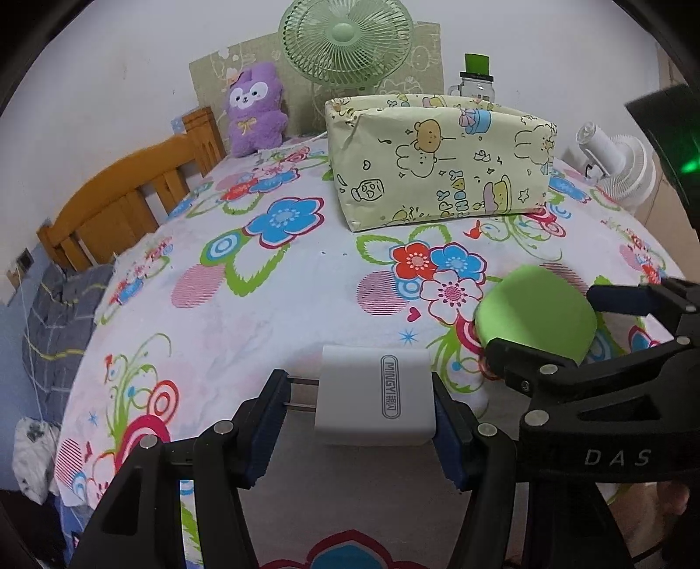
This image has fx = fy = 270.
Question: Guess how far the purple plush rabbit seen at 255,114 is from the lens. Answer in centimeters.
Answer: I'd estimate 41.6 cm.

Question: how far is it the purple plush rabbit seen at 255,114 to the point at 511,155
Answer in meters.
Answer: My estimate is 0.489 m.

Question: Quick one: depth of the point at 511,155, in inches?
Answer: I'd estimate 6.5 in.

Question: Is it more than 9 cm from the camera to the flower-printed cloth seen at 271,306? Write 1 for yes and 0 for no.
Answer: 1

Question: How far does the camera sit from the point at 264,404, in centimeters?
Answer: Roughly 8.9 cm.

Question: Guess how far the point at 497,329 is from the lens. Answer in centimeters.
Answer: 13.0 cm or so.

